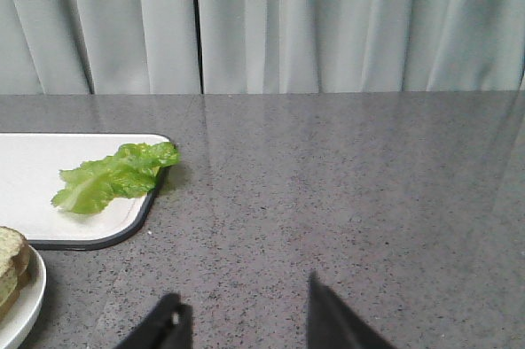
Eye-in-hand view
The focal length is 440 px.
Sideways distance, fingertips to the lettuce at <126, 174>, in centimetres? Left 12.9 cm.
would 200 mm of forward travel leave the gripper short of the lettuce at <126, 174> Yes.
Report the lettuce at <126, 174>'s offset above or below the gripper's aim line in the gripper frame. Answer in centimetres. Down 6.9 cm.
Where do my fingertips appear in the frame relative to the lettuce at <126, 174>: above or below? Below.
